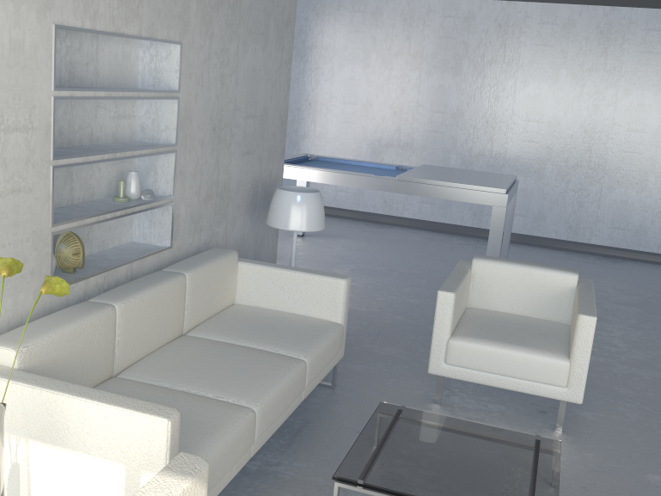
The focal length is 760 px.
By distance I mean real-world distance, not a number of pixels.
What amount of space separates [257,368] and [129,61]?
155 cm

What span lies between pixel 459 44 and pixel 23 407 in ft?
22.1

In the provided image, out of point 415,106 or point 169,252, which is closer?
point 169,252

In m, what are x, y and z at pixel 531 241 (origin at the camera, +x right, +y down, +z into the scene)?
(2.15, -0.07, 8.21)

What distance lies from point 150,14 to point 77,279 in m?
1.18

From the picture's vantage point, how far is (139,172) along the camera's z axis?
12.2 feet

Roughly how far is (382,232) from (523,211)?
1519 mm

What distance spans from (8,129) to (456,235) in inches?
253

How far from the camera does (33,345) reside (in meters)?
2.46

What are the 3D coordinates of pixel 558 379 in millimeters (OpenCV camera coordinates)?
(1084, 626, 3665)

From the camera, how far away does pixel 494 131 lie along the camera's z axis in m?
8.13

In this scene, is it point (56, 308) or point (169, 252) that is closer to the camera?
point (56, 308)

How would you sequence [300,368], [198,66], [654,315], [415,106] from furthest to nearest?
1. [415,106]
2. [654,315]
3. [198,66]
4. [300,368]

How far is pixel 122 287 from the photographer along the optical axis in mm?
3128

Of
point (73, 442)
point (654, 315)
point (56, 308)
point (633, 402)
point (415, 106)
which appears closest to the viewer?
point (73, 442)

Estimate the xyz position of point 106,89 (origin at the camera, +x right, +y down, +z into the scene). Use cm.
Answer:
(-89, -63, 301)

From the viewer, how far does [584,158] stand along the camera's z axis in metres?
7.91

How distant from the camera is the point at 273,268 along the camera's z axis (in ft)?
12.9

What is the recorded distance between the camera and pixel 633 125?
7.72 metres

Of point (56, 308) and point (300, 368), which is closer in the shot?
point (56, 308)

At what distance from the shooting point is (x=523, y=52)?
25.9 ft

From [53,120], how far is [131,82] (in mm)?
895

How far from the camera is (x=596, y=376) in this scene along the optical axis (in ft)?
14.8
